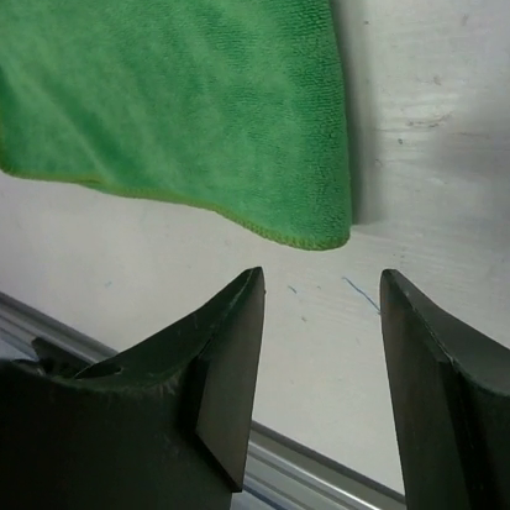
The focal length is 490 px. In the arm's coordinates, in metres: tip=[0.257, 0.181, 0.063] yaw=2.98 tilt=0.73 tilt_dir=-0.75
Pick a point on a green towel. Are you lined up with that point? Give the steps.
Green towel: pixel (156, 53)
Going straight down, the gripper lands at: (407, 213)
Gap right in the image: about -0.118 m
Gap up in the image: about 0.051 m
Image right, in the arm's axes = (cos(yaw), sin(yaw)) = (cos(2.98), sin(2.98)) = (-0.987, 0.161)
Image up, in the arm's axes = (-sin(yaw), cos(yaw)) = (-0.161, -0.987)
Move = gap right * image right + gap up * image up = -0.118 * (-0.987, 0.161) + 0.051 * (-0.161, -0.987) = (0.108, -0.069) m
Goal = tip + move = (0.257, 0.181) + (0.108, -0.069) = (0.365, 0.112) m
Distance to move = sqrt(0.108^2 + (-0.069)^2) = 0.128 m
Lined up (within 0.02 m)? 0.128 >= 0.02, so no
